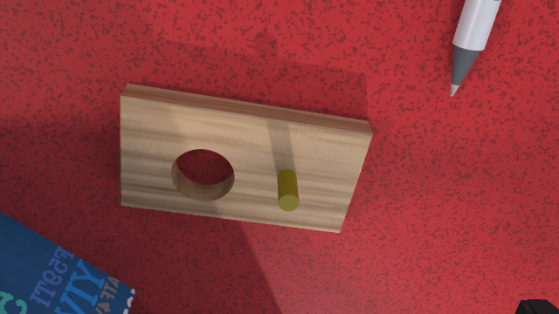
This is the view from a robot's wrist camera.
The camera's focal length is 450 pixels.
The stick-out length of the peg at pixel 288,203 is 1.2 cm.
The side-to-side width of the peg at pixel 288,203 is 0.6 cm.
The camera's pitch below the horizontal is 58°.
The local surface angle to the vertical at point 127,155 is 90°.
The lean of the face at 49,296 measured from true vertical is 0°.
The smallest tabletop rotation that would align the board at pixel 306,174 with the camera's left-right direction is 11°.
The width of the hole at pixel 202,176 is 1.8 cm.
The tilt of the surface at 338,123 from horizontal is 90°.
